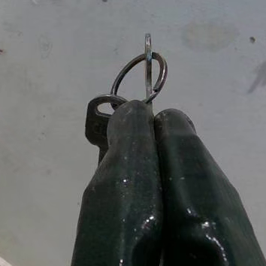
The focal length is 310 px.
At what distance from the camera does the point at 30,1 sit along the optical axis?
519 mm

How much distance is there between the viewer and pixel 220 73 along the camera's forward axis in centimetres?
44.0

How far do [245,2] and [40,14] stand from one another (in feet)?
1.11

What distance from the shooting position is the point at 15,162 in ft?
2.21

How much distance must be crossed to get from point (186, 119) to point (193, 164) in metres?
0.03

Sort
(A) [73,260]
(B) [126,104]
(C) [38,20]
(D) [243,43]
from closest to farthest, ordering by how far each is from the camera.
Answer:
1. (A) [73,260]
2. (B) [126,104]
3. (D) [243,43]
4. (C) [38,20]

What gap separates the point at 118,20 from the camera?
47.0 centimetres

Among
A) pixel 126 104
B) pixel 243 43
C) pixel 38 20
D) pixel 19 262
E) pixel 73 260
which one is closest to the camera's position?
pixel 73 260

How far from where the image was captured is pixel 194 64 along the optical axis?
450mm

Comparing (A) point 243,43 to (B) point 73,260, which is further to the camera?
(A) point 243,43

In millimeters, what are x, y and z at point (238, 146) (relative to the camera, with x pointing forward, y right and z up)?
(467, 161, -20)

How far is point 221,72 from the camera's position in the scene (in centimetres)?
44.0

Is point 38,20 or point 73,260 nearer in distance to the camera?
point 73,260

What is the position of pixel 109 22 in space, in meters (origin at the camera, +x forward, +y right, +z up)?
(0.477, -0.038, 0.177)

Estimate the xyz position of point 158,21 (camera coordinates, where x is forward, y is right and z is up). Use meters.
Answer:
(0.448, 0.038, 0.168)

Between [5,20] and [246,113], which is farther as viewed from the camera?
[5,20]

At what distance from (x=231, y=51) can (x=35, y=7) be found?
1.123ft

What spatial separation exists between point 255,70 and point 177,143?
394mm

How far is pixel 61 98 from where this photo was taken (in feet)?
1.85

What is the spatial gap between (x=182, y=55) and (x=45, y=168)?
374 millimetres

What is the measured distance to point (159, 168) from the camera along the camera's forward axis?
0.07 meters

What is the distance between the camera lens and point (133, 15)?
459mm

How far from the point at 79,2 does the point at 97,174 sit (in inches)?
18.84
